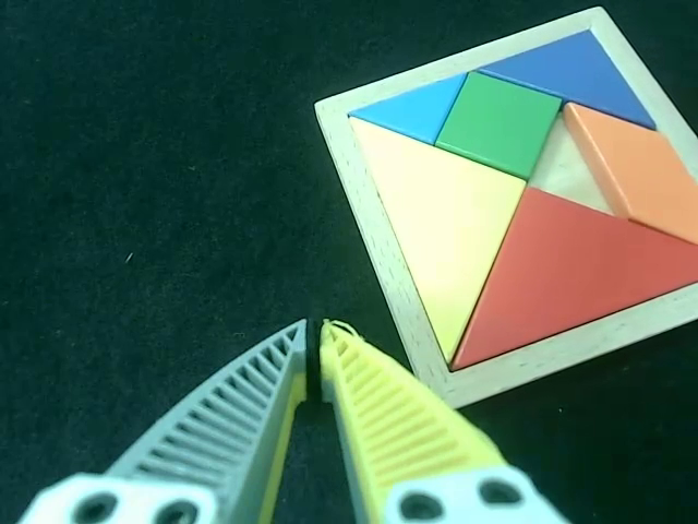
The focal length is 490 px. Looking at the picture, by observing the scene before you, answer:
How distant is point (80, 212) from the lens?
19.0 cm

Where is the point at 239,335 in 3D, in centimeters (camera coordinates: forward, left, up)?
(16.8, 3.3, -2.7)

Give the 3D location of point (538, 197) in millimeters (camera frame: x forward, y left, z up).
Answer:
(177, -71, 21)

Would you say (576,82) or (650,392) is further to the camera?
(576,82)

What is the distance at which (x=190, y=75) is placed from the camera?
0.21 meters

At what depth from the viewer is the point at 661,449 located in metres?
0.15

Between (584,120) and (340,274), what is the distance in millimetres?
108

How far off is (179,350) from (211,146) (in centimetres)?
8.0

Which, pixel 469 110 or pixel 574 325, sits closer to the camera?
pixel 574 325

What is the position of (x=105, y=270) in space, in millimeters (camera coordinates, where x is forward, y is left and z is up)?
(180, 84, -5)

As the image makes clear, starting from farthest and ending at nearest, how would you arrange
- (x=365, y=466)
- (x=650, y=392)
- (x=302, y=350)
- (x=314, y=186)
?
(x=314, y=186) > (x=650, y=392) > (x=302, y=350) > (x=365, y=466)

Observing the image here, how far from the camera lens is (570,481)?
0.14 metres

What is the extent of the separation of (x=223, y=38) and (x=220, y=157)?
0.193 ft

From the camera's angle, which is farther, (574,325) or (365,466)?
(574,325)

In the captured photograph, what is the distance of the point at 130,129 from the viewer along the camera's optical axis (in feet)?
0.66

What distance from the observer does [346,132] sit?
7.58 inches

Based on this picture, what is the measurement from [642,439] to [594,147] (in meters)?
0.10

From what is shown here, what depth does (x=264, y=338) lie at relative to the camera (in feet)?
0.55

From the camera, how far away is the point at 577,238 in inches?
6.71

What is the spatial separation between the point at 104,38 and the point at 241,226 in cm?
11.4

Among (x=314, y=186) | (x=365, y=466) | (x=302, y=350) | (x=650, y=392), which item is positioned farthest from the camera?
(x=314, y=186)

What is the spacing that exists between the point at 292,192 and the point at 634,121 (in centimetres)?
12.9

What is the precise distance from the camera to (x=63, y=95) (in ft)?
0.69
